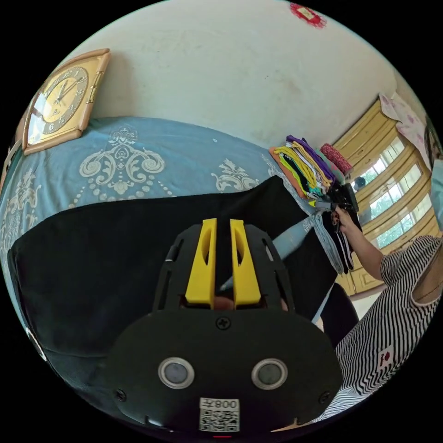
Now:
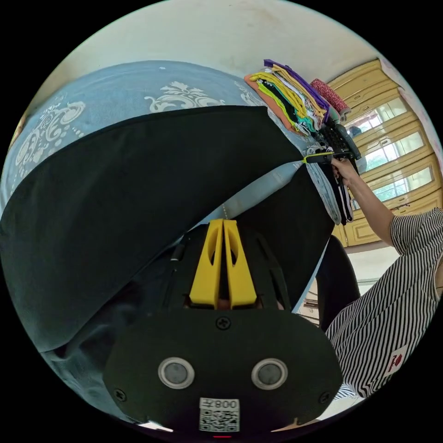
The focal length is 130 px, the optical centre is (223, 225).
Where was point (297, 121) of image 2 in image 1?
[309, 191]
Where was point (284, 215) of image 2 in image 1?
[297, 269]
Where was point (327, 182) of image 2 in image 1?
[331, 239]
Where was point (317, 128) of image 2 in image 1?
[324, 193]
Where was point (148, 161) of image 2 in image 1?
[223, 231]
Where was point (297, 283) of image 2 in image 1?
[306, 317]
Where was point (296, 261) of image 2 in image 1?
[305, 301]
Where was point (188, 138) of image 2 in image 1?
[242, 216]
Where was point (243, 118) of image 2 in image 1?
[271, 196]
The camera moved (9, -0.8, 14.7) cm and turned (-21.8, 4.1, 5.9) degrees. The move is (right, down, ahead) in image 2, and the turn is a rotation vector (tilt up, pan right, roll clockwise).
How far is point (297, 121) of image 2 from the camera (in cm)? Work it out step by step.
In image 1: (309, 191)
Lens distortion: too large to triangulate
Depth ≈ 46.7 cm
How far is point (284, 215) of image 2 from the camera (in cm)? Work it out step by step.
In image 1: (297, 269)
Lens distortion: too large to triangulate
Depth ≈ 29.9 cm
